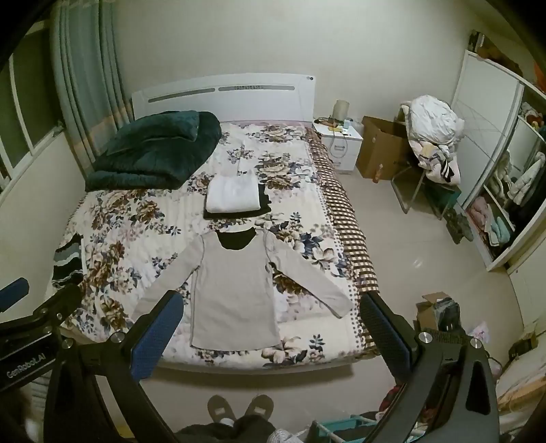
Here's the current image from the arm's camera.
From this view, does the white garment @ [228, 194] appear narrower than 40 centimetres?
yes
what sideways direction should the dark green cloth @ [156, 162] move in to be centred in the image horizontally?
right
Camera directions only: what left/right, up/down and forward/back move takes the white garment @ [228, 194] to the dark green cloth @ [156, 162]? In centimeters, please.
left by 43.7; up by 21.4; forward by 6.8
